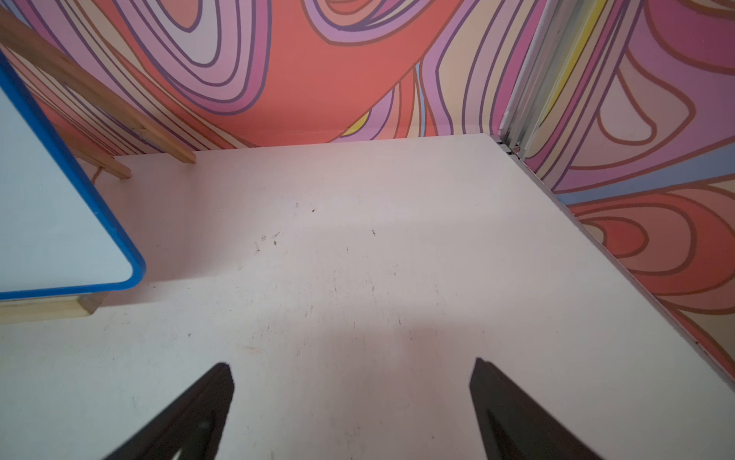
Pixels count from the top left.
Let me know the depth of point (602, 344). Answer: approximately 18 centimeters
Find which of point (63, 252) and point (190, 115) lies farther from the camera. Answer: point (190, 115)
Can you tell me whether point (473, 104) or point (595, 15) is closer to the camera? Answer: point (595, 15)
